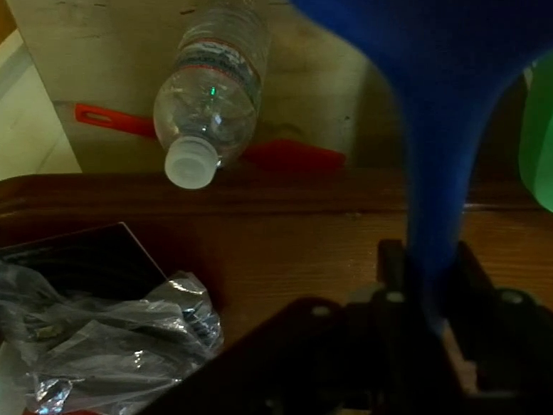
**Question:** For the dark brown counter at pixel (292,245) and the spoon at pixel (443,104), whose distance to the camera is larger?
**Answer:** dark brown counter

**Question:** depth check: the spot at pixel (10,133) beyond the spot at pixel (243,25)?
**Answer:** Yes

**Question:** Estimate how far the spoon at pixel (443,104) lies from the dark brown counter at pixel (292,245) in the physical scene. Give it in centimeters.
**Answer:** 29.0

**Question:** Need depth of the spot at pixel (314,211) from the camera. Give it in centimeters.
**Answer:** 37.6

**Question:** Check: the spot at pixel (254,123) nearer than 20 cm to camera?
**Answer:** No

**Question:** Let me check the distance from the spot at pixel (254,123) to the spot at pixel (314,211). Give it in centimeters.
**Answer:** 7.7

**Question:** If you measured from the camera, would the spot at pixel (448,321) or the spot at pixel (179,182) be closer?
**Answer:** spot at pixel (448,321)

**Question:** Estimate how far from the lens the spot at pixel (183,125) is. Give it in centimeters.
**Answer:** 31.0

